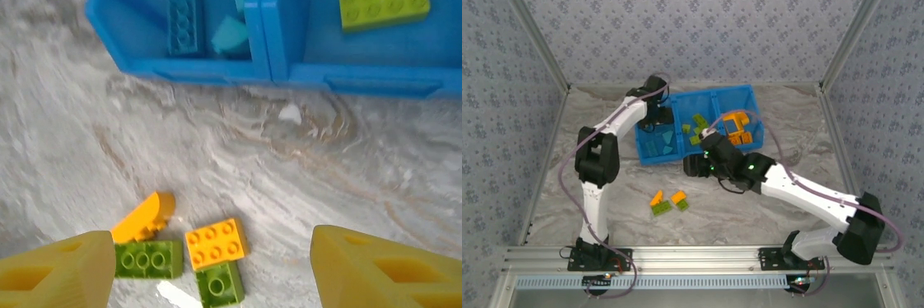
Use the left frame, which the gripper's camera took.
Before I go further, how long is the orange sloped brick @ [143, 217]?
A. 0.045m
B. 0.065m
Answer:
B
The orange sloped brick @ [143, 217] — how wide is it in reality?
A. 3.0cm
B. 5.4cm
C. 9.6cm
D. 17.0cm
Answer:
A
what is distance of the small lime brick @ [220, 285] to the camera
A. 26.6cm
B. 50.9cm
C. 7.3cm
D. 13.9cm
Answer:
A
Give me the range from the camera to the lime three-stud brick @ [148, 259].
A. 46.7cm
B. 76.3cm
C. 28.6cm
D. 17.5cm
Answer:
C
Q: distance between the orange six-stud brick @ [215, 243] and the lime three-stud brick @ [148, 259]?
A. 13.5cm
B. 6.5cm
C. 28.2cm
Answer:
B
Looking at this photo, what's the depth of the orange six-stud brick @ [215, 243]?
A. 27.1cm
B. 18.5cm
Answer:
A
